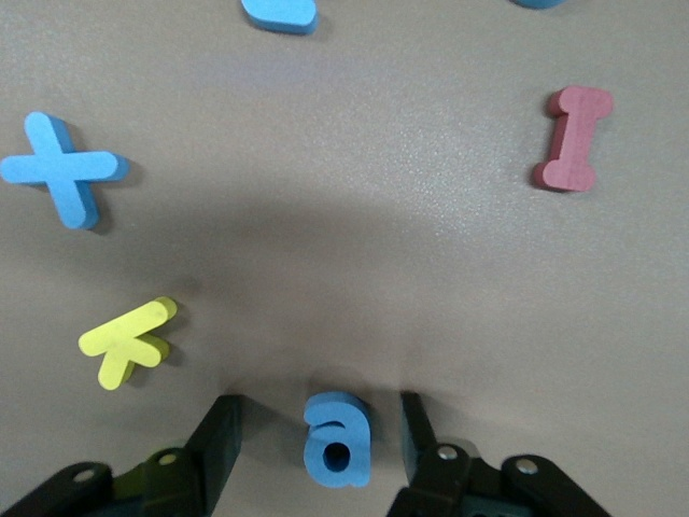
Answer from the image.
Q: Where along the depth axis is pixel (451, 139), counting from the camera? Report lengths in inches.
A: Around 5 in
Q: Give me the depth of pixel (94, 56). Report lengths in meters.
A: Around 0.13 m
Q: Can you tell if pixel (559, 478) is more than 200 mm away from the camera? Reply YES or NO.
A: NO
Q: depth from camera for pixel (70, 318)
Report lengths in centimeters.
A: Around 15 cm
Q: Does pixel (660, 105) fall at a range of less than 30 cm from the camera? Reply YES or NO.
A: YES
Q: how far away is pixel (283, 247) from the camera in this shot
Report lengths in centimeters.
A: Around 14 cm
